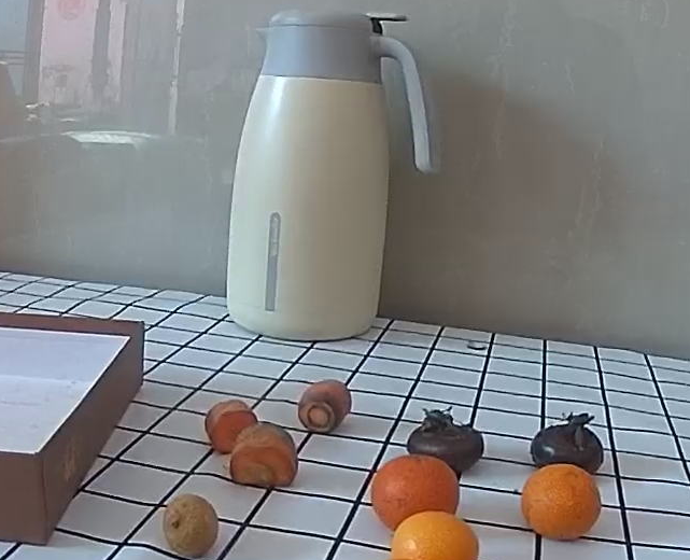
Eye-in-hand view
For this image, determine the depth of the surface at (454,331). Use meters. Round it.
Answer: 0.73
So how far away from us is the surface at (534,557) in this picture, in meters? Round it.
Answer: 0.36
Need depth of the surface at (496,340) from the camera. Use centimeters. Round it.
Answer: 71
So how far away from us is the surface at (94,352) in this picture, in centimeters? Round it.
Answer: 53
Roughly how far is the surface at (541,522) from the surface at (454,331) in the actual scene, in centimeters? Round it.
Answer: 36
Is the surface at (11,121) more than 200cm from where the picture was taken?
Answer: No.
